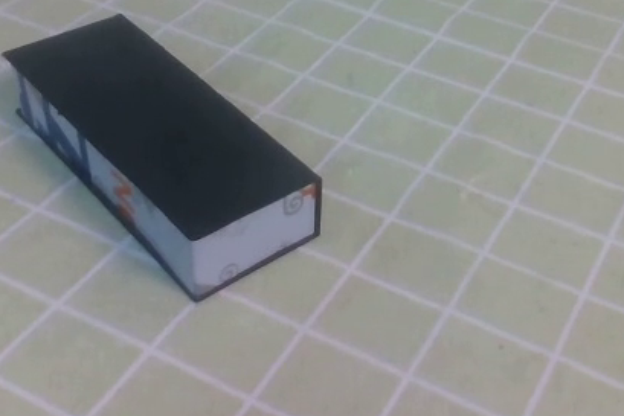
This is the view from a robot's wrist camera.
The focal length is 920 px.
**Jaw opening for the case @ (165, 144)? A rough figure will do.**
7 cm.

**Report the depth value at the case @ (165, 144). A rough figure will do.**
41 cm.

